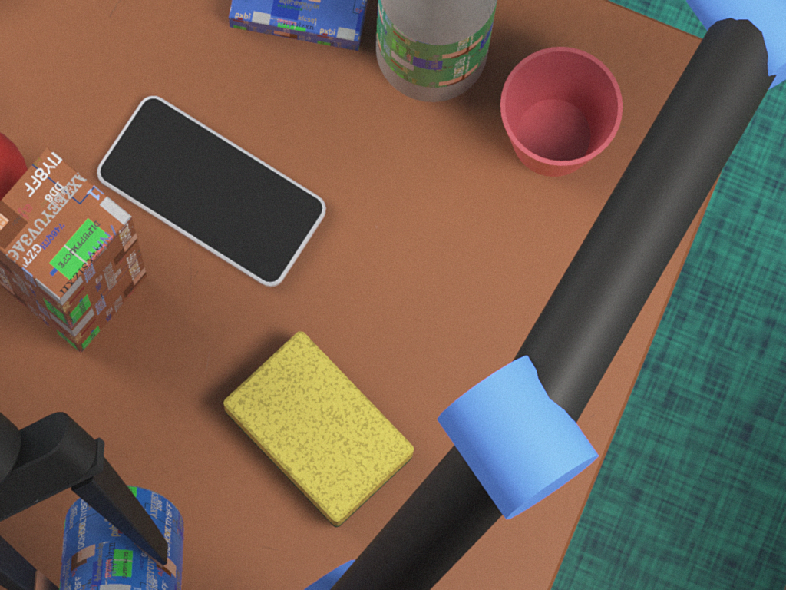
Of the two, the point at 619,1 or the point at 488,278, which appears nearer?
the point at 488,278

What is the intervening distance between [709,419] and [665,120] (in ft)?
4.728

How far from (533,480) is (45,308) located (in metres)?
0.619

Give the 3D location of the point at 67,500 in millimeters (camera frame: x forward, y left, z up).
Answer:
(2339, 215, -136)

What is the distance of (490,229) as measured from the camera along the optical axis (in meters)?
2.378

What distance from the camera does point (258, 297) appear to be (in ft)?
7.765

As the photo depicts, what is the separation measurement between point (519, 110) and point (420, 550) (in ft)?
1.780

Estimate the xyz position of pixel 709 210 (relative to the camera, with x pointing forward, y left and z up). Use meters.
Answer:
(3.284, -0.294, 0.079)

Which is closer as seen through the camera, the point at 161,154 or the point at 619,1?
the point at 161,154

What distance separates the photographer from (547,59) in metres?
2.325

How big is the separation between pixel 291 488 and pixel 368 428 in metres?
0.071

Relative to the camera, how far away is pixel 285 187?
2.373m

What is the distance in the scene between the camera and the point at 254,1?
7.802 ft

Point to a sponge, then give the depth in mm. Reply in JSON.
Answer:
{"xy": [318, 429], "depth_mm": 2316}

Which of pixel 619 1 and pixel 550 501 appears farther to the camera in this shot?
pixel 619 1

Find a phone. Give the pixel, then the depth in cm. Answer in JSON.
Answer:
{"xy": [211, 191], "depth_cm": 237.1}

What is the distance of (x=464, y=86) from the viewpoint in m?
2.380

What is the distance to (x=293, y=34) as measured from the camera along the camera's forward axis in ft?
7.839

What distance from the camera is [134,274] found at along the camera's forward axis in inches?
91.52
